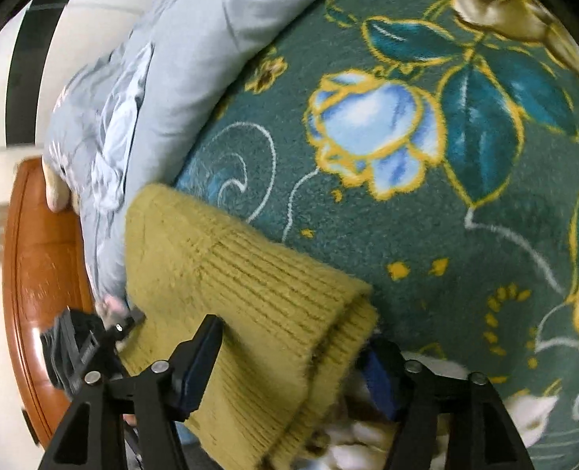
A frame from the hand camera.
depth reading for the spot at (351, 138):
119 mm
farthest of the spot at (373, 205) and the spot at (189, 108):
the spot at (189, 108)
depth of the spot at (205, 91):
171 mm
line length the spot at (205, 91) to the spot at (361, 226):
168 mm
